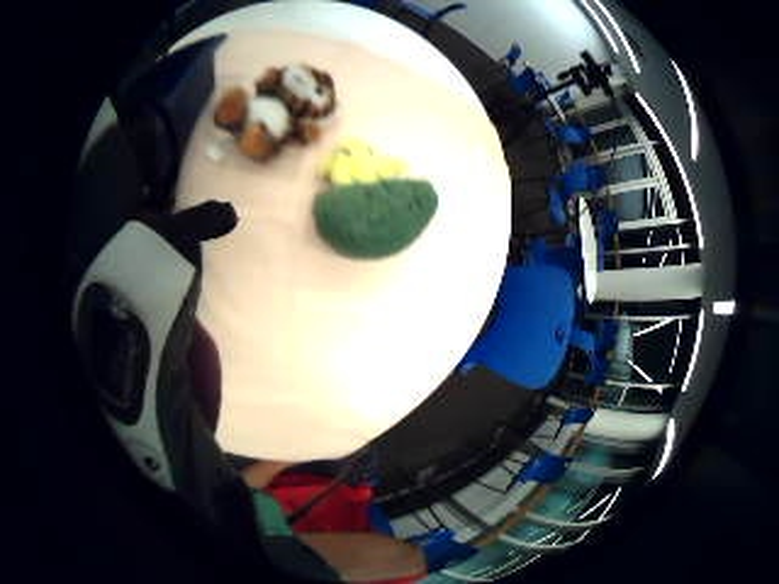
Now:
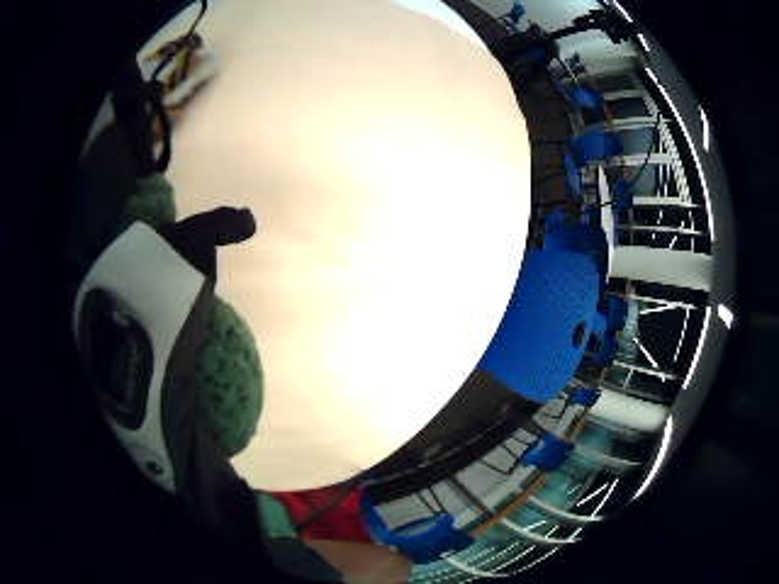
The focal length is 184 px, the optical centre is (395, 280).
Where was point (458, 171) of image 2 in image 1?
[463, 207]
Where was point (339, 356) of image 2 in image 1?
[402, 301]
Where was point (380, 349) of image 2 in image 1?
[423, 301]
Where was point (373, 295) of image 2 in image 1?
[421, 268]
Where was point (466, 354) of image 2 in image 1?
[470, 321]
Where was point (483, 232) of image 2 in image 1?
[477, 243]
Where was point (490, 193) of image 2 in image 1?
[481, 220]
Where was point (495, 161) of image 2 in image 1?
[484, 201]
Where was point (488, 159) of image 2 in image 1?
[480, 200]
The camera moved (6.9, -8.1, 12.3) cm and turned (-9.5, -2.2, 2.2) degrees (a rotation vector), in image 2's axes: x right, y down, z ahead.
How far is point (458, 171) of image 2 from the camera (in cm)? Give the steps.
Match in image 1: (463, 207)
Lens distortion: too large to triangulate
Estimated depth ≈ 17.3 cm
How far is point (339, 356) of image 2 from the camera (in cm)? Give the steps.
Match in image 1: (402, 301)
Lens distortion: small
With the camera's turn undone = (402, 301) rotated by (9.5, 2.2, -2.2) degrees = (409, 270)
Parallax in y = 270 - 356 = -86 px
Pixels from centre = 270 - 280 = -10 px
Depth = (focal length × move down - pixels from centre × move ahead) / parallax = (184 × (-8.1) - (-10) × 12.3) / (-86) = (-1490.4 - (-123)) / (-86) = -1367.4 / (-86) = 15.9 cm
